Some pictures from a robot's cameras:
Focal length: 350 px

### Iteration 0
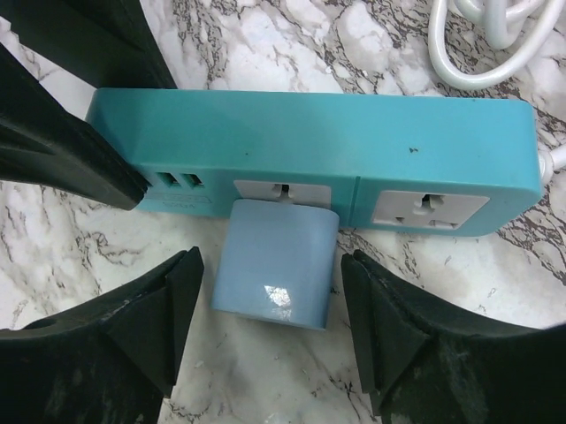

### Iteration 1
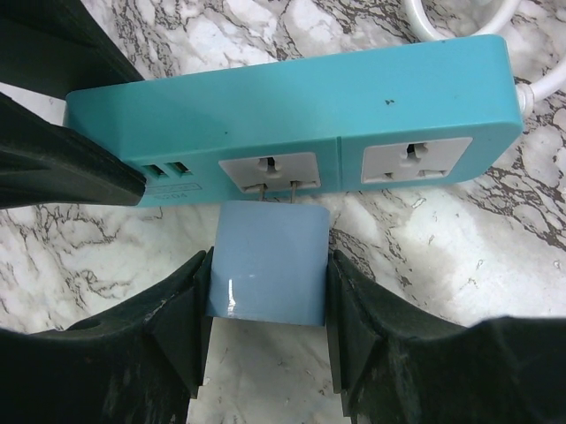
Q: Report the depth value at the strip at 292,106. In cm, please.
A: Approx. 11.0 cm.
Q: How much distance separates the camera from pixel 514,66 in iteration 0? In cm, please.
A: Approx. 14.8 cm.
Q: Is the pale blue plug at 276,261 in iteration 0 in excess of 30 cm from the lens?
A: No.
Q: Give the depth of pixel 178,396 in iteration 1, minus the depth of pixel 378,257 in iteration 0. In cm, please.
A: -6.4 cm.
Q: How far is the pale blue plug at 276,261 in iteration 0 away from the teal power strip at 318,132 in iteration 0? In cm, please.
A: Approx. 4.5 cm.
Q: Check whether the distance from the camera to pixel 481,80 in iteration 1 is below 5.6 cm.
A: No.
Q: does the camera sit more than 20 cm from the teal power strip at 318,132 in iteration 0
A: No.
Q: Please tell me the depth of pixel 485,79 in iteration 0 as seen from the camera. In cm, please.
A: Approx. 15.1 cm.
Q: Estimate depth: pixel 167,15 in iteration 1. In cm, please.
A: Approx. 18.1 cm.
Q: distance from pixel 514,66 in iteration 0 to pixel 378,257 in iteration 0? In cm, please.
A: Approx. 10.1 cm.
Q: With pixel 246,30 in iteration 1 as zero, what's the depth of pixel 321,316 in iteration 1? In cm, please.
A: Approx. -5.7 cm.
